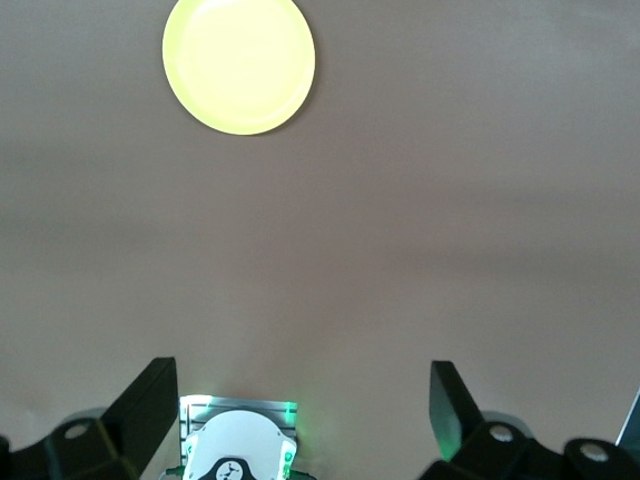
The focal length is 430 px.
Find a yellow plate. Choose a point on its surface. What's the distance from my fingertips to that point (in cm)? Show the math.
Where the fingertips would meet: pixel (308, 371), depth ≈ 16.4 cm
Yellow plate: pixel (238, 45), depth ≈ 53.2 cm
Forward = object depth - fingertip depth = 53.2 - 16.4 = 36.8 cm
Right of the fingertips ≈ -11.1 cm
Down from the fingertips ≈ -27.0 cm
Distance = √(forward² + right² + down²) = √(36.8² + (-11.1)² + (-27.0)²) = 47.0 cm
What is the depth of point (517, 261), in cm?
64.1
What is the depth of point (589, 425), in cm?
74.8
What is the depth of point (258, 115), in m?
0.56
